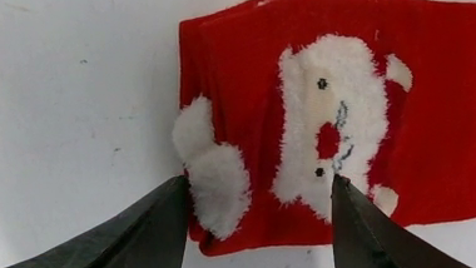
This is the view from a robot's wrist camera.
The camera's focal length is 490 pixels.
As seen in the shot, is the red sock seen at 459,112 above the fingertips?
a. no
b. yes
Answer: b
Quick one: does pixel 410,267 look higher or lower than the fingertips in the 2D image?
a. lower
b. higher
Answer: a
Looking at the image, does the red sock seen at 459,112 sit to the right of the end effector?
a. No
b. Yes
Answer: b
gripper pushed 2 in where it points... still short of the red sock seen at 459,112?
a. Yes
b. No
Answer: b
